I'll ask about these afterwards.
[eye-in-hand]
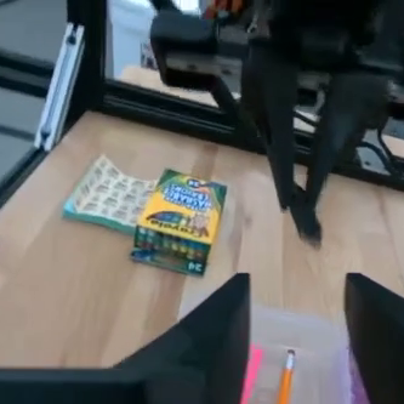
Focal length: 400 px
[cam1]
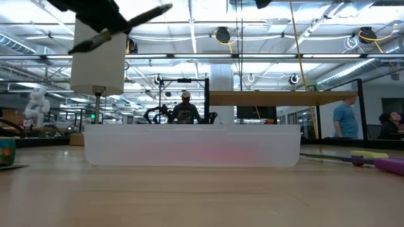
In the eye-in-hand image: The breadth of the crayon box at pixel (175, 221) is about 74 mm.
